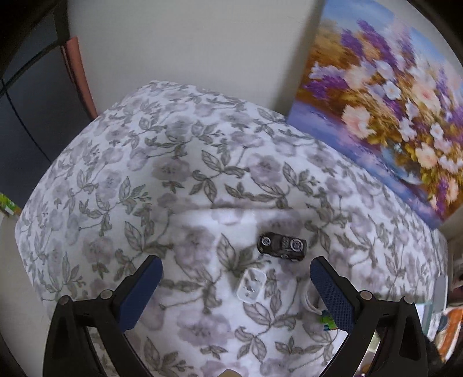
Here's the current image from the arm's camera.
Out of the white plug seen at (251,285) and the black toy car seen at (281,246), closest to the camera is the white plug.
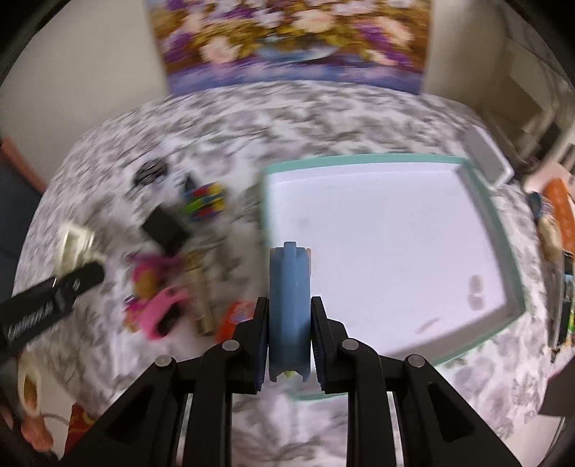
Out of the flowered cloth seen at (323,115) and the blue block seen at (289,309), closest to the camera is the blue block.
